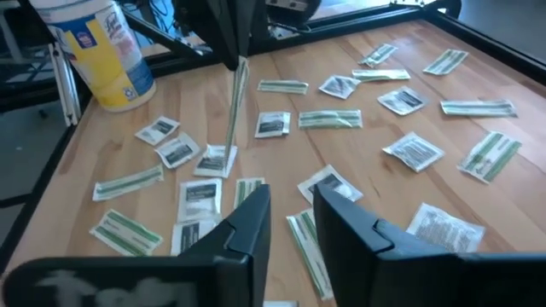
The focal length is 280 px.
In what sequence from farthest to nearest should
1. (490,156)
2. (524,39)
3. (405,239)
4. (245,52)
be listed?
1. (524,39)
2. (490,156)
3. (245,52)
4. (405,239)

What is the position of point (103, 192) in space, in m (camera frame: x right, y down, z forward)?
(-0.221, 0.054, 0.363)

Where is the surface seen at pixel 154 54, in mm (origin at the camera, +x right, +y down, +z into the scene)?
(-265, -219, 627)

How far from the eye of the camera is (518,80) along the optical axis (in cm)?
41.1

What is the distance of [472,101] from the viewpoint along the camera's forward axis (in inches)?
15.44

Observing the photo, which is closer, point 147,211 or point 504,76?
point 147,211

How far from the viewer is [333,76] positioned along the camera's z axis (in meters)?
0.49

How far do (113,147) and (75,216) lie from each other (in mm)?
123

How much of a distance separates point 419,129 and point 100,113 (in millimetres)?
530

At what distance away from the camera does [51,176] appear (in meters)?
0.40

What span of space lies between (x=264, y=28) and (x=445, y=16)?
0.37m

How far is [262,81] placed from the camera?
0.51 m

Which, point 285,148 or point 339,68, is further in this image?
point 339,68

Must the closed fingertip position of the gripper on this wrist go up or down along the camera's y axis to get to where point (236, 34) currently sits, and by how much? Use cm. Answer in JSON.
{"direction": "up", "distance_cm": 10.5}

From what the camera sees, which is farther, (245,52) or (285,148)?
(285,148)

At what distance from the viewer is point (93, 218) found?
1.095 feet

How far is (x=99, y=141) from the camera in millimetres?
447

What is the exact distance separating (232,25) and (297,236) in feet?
0.67

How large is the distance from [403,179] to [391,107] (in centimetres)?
13.6

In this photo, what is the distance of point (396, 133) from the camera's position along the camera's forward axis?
0.37m

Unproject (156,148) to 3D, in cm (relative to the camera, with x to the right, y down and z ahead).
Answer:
(-17.1, -0.3, 41.2)

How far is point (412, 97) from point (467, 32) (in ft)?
0.73

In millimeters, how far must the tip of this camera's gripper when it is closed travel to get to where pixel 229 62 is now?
134

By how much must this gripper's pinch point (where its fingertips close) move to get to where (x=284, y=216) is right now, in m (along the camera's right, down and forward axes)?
(0.003, 0.052, 0.193)

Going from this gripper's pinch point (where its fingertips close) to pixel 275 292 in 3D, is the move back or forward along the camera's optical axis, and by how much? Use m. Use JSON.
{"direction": "forward", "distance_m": 0.139}

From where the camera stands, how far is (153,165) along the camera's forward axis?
0.39 meters

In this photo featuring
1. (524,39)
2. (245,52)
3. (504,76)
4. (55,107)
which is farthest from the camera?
(524,39)
